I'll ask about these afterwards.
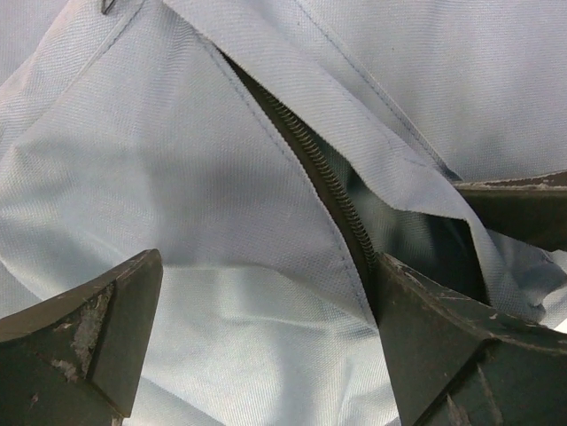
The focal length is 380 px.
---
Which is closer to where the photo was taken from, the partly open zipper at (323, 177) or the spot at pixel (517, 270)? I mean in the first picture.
The partly open zipper at (323, 177)
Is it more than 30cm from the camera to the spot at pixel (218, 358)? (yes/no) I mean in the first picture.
No
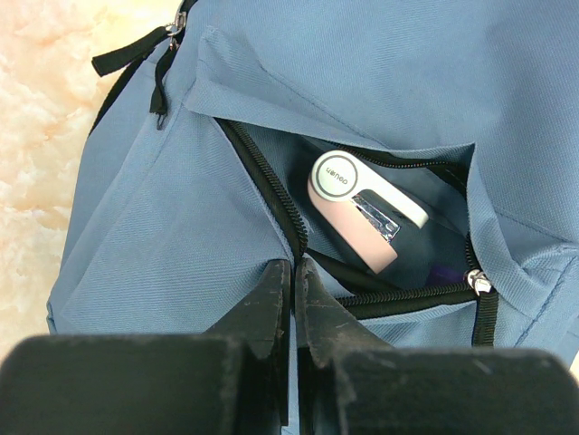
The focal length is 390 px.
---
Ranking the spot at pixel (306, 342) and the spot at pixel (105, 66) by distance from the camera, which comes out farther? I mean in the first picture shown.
The spot at pixel (306, 342)
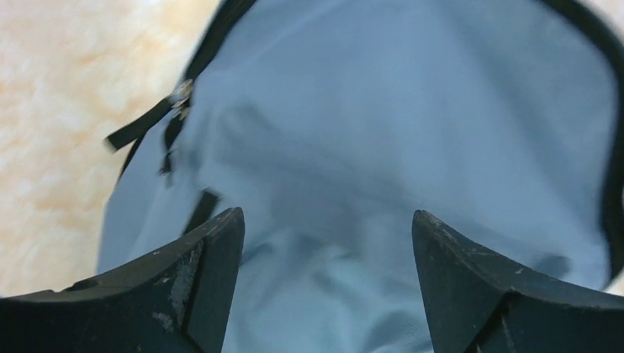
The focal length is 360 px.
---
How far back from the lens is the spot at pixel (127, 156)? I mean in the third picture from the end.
15.4cm
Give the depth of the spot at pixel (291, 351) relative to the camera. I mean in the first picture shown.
17.8cm
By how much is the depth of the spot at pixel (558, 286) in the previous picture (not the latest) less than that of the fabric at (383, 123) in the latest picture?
4.3cm
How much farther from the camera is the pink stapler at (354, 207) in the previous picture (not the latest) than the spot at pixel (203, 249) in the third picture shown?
9.3cm
